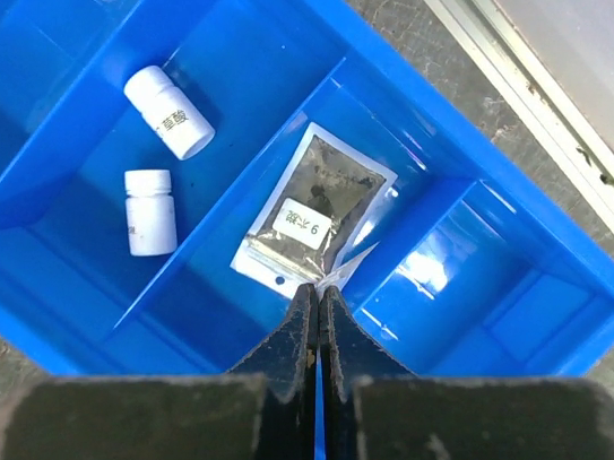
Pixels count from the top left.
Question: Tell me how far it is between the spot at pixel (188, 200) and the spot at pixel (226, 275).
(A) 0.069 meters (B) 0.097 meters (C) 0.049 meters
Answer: C

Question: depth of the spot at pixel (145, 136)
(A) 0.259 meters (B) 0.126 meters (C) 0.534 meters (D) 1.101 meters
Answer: A

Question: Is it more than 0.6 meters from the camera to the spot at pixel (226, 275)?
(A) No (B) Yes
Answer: A

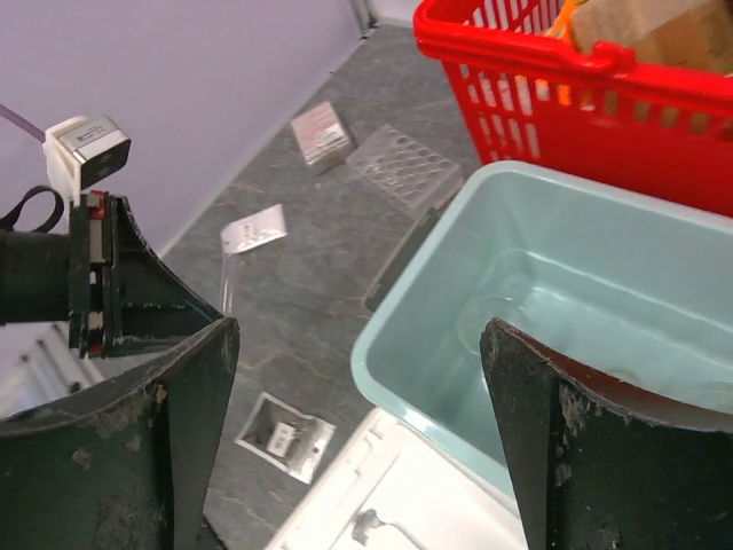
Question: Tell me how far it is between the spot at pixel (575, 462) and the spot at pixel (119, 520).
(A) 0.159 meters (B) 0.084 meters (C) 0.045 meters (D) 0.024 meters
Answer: B

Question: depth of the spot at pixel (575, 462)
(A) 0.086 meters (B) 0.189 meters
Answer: A

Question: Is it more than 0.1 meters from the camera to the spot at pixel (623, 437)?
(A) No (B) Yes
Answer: A

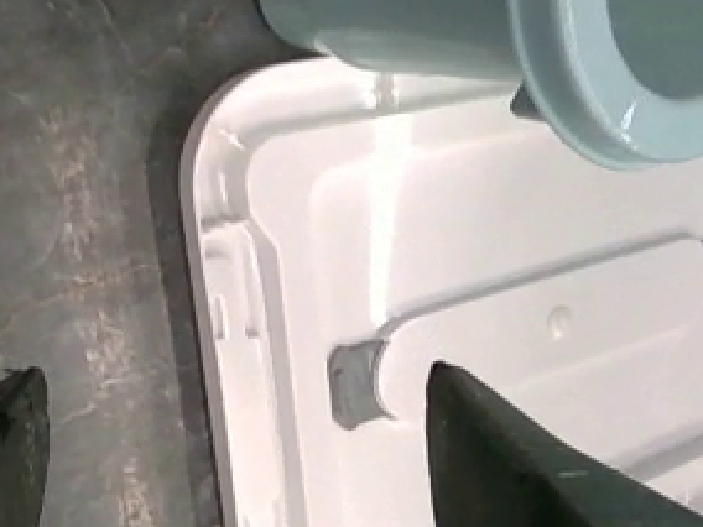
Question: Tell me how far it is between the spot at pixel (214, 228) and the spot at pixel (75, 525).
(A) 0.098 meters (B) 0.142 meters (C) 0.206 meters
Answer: A

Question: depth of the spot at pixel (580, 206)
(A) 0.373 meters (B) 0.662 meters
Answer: A

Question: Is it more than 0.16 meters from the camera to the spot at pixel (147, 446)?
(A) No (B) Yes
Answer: B

